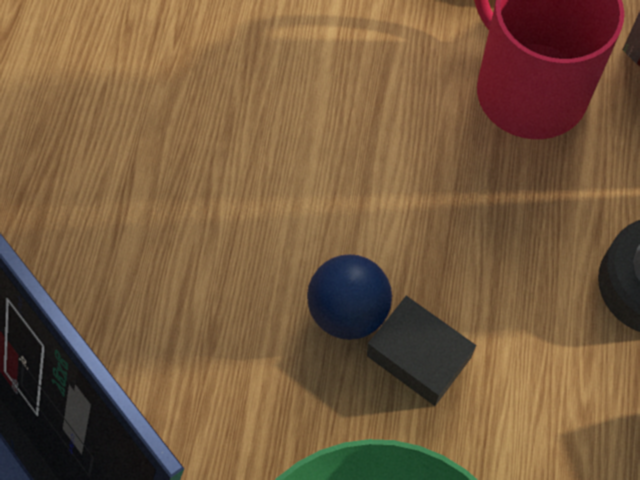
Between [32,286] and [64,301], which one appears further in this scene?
[64,301]

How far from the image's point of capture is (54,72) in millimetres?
774

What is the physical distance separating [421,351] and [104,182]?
0.873 feet

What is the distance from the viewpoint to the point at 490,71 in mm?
710

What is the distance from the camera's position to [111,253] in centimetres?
71.3

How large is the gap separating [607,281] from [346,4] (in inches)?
11.87

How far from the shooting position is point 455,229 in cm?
71.5

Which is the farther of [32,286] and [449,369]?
[449,369]

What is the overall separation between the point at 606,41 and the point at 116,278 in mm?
381

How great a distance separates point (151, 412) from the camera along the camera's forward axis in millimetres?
666

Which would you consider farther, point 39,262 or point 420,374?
point 39,262

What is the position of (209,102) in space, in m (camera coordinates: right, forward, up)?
(-0.084, 0.761, 0.105)

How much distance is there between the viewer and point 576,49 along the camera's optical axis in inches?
29.60

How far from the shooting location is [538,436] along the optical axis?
2.149ft

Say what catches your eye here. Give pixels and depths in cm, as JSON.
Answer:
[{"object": "ball", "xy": [349, 297], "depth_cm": 63.8}]

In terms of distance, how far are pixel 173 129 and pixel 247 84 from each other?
0.220ft

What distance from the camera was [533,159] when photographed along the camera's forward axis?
73.6cm

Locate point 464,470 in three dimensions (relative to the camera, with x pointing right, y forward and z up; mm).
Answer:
(85, 587, -135)
